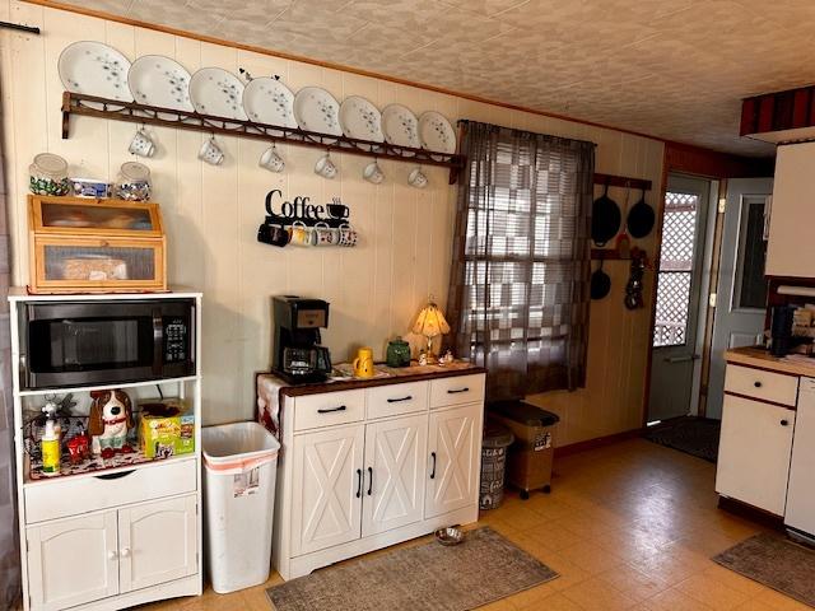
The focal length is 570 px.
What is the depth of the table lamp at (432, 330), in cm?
321.5
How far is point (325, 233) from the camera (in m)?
2.926
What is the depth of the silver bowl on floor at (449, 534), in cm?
296.7
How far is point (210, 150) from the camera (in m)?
2.602
